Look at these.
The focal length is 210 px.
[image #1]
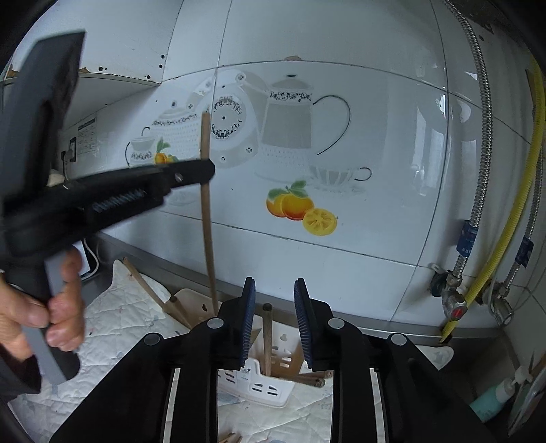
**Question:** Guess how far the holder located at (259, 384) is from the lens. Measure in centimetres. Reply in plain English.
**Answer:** By my estimate, the holder located at (259, 384) is 22.2 centimeters from the camera.

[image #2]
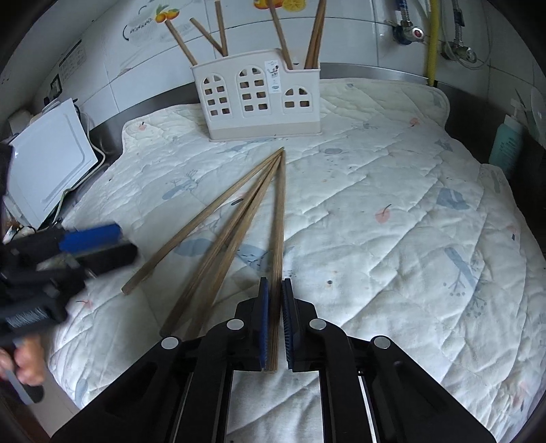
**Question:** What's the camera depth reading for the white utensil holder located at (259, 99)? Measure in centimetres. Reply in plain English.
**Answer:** Measured from the camera, the white utensil holder located at (259, 99) is 26.4 centimeters away.

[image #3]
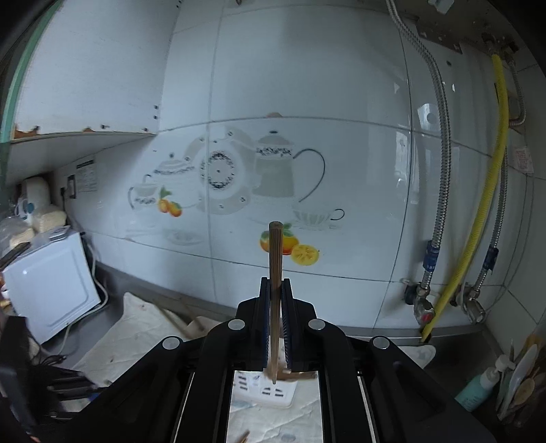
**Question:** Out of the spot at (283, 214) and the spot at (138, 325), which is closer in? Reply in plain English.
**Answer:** From the camera's viewpoint, the closer of the spot at (283, 214) and the spot at (138, 325) is the spot at (283, 214).

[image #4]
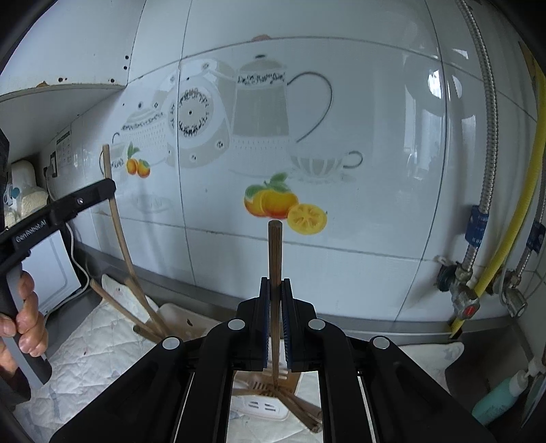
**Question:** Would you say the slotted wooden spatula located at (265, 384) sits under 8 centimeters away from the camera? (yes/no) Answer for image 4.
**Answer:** No.

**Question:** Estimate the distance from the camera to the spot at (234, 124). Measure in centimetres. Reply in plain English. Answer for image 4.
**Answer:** The depth of the spot at (234, 124) is 21.9 centimeters.

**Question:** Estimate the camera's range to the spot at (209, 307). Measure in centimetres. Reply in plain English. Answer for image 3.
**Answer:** The depth at the spot at (209, 307) is 42.0 centimeters.

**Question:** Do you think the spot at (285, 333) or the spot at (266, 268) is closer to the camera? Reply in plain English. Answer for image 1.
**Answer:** Looking at the spot at (285, 333) and the spot at (266, 268), what sits nearer the lens is the spot at (285, 333).

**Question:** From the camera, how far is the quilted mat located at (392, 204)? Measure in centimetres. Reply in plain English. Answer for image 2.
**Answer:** The quilted mat located at (392, 204) appears at a camera distance of 16.9 centimeters.

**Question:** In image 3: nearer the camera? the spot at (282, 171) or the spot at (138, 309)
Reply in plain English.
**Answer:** Of the spot at (282, 171) and the spot at (138, 309), the camera is closer to the spot at (282, 171).

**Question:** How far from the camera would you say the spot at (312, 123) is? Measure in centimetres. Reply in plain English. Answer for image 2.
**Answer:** The distance between the lens and the spot at (312, 123) is 28.6 centimeters.

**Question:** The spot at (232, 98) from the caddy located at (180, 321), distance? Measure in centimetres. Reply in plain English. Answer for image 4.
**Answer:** From the spot at (232, 98) to the caddy located at (180, 321) it is 29.1 centimeters.

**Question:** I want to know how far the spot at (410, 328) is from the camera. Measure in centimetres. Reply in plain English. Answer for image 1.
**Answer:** The estimated depth of the spot at (410, 328) from the camera is 27.2 centimeters.

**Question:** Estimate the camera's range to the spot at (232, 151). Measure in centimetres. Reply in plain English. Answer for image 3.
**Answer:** Looking through the camera, the spot at (232, 151) is about 32.1 centimeters away.

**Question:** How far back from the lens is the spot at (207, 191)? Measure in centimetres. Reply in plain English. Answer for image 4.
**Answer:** The spot at (207, 191) has a depth from the camera of 26.2 centimeters.

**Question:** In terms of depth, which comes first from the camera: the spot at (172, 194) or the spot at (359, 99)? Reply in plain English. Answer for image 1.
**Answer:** Comparing the spot at (172, 194) with the spot at (359, 99), the nearer to the camera is the spot at (359, 99).

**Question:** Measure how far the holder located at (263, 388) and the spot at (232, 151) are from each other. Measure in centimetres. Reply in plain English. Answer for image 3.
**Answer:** The estimated distance from the spot at (232, 151) to the holder located at (263, 388) is 39.5 centimeters.

